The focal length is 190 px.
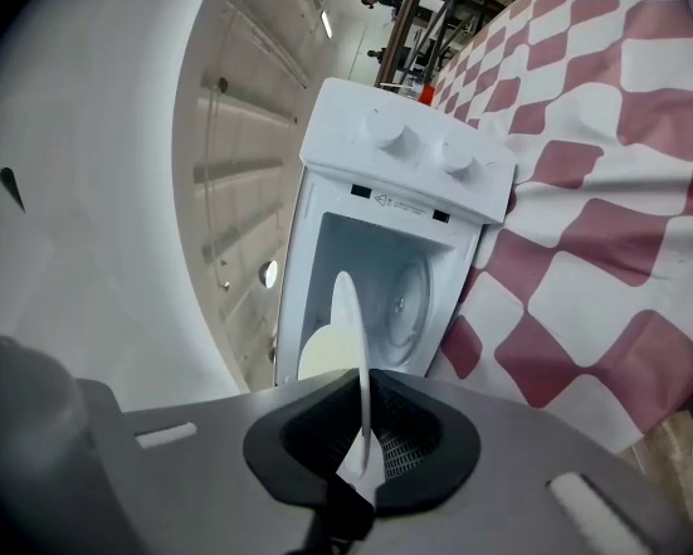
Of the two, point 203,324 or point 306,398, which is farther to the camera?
point 203,324

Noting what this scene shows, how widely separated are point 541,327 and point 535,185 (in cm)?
15.6

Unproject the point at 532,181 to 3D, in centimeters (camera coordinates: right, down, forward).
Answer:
(20.9, -10.9, 14.3)

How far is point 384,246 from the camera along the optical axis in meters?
0.478

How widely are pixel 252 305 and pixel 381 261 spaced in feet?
15.085

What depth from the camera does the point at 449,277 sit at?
9.25 inches

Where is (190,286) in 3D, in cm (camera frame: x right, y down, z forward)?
(-133.6, 8.1, 141.8)

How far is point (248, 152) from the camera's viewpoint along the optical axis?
3.075 metres

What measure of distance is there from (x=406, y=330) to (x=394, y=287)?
14.5 cm

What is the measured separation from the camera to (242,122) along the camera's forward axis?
2585 millimetres

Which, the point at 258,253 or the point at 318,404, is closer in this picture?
the point at 318,404

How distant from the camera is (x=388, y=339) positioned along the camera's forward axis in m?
0.413

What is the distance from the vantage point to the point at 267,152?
11.786 feet

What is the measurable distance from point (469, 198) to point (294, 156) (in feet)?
17.144

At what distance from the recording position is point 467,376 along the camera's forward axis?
20.8 cm

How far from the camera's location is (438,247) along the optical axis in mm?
258

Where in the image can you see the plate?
(350, 324)

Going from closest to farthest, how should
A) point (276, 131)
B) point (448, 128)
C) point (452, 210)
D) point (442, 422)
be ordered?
point (442, 422) → point (448, 128) → point (452, 210) → point (276, 131)
